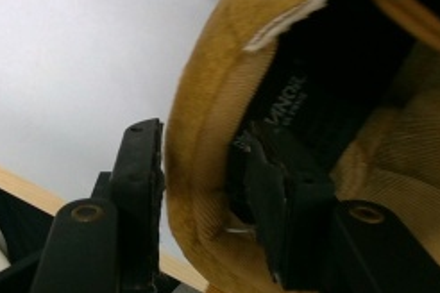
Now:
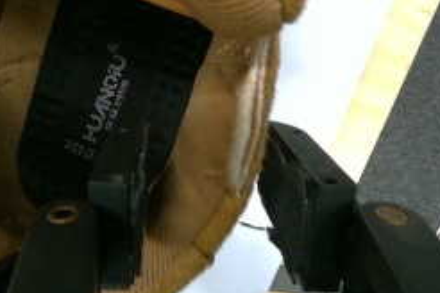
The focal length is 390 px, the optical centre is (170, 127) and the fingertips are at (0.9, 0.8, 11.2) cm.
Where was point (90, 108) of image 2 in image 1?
[265, 112]
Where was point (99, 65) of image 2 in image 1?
[280, 75]
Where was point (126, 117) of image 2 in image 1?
[295, 127]
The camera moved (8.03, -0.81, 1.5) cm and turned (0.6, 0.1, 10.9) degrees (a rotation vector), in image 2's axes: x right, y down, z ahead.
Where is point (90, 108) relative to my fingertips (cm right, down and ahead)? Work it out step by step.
In image 1: (265, 112)
Lens distortion: small
Corrected for the turn = (265, 112) rotated by (-0.6, -0.1, -10.9) degrees = (260, 98)
Shift in x = 260 − 90 = 170 px
Pixels from centre = 260 − 170 = 90 px
Depth = (focal length × move right − pixels from centre × move ahead) / shift = (390 × 8.03 − 90 × 1.5) / 170 = (3131.7 − 135) / 170 = 2996.7 / 170 = 17.6 cm
Right of the camera = (x − centre x) × depth / focal length = (90 − 170) × 17.6 / 390 = -3.6 cm
Down from the camera = (y − centre y) × depth / focal length = (108 − 127) × 17.6 / 390 = -0.9 cm
From the fingertips = (right, down, depth) − fingertips = (-3.6, -0.9, 17.6) − (0.9, 0.8, 11.2) = (-4.5, -1.7, 6.4) cm
If I closed now, would that point be between the fingertips? no
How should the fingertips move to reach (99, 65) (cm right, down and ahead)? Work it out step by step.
In image 1: (280, 75)
Lens distortion: small
Corrected for the turn = (280, 75) rotated by (-0.6, -0.1, -10.9) degrees = (268, 59)
Shift in x = 268 − 99 = 169 px
Pixels from centre = 268 − 170 = 98 px
Depth = (focal length × move right − pixels from centre × move ahead) / shift = (390 × 8.03 − 98 × 1.5) / 169 = (3131.7 − 147) / 169 = 2984.7 / 169 = 17.7 cm
Right of the camera = (x − centre x) × depth / focal length = (99 − 170) × 17.7 / 390 = -3.2 cm
Down from the camera = (y − centre y) × depth / focal length = (65 − 127) × 17.7 / 390 = -2.8 cm
From the fingertips = (right, down, depth) − fingertips = (-3.2, -2.8, 17.7) − (0.9, 0.8, 11.2) = (-4.1, -3.6, 6.5) cm
If I closed now, would that point be between the fingertips? no
